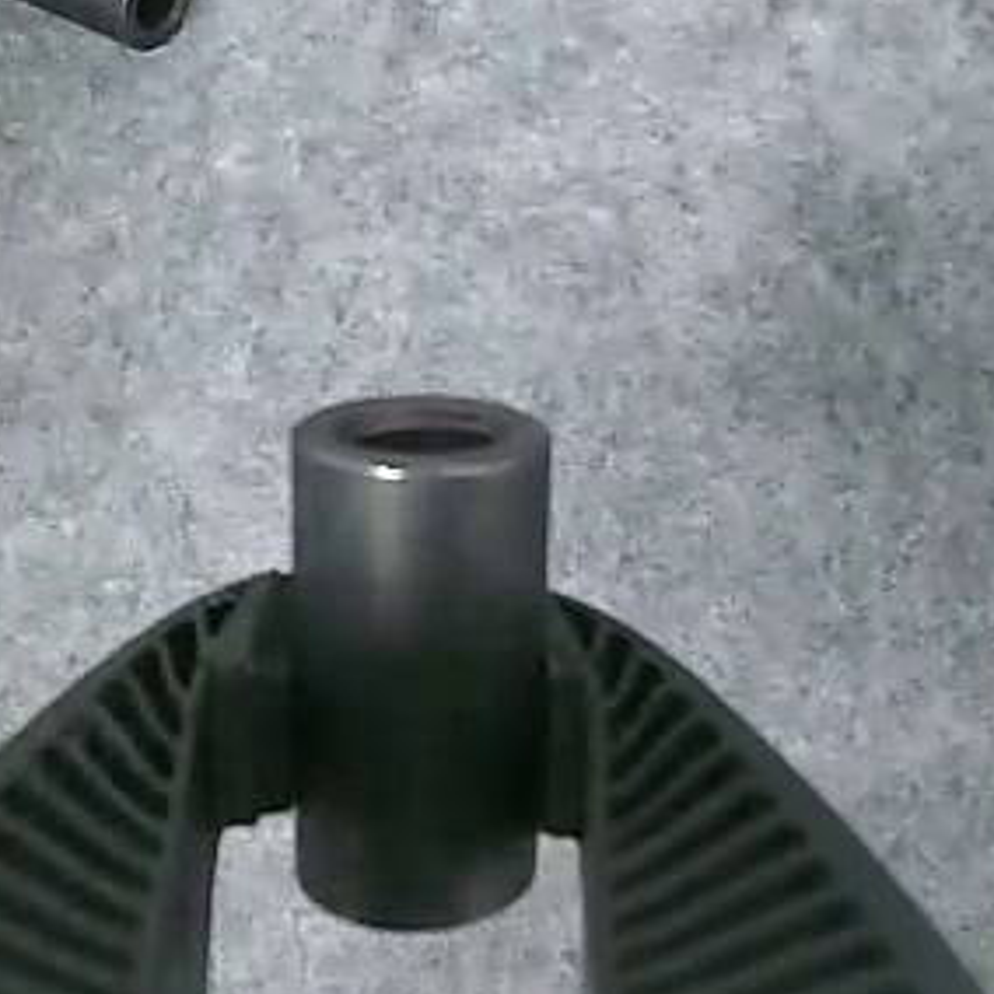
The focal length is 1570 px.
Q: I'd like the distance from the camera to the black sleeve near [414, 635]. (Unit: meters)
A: 0.115
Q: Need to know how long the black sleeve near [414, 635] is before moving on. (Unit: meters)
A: 0.041
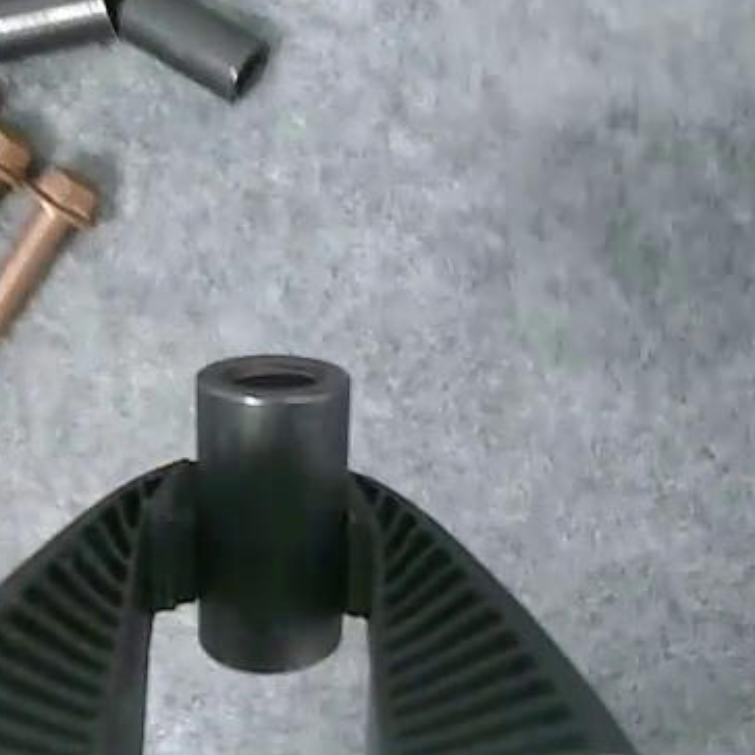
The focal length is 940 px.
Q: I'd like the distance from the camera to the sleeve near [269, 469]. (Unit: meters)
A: 0.114
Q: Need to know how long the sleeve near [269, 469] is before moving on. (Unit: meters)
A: 0.041
